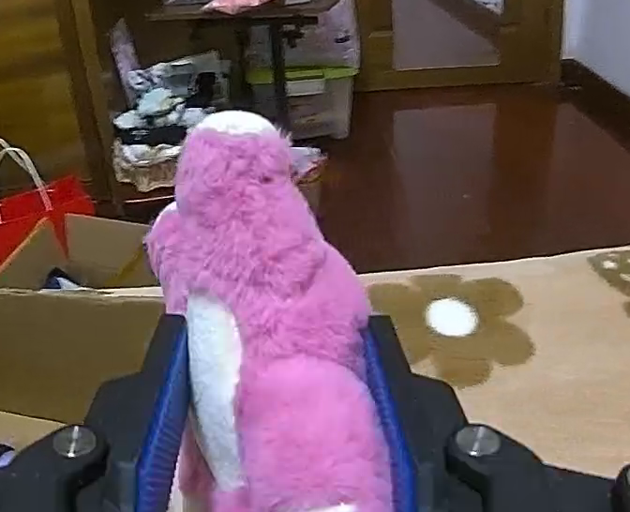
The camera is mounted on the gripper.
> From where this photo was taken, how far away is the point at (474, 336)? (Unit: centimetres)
about 37.6 centimetres
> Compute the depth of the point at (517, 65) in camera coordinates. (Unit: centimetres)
about 195.5 centimetres
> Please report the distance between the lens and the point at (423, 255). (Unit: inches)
about 49.0 inches
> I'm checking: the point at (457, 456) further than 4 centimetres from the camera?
yes
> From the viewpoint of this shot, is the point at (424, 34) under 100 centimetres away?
no
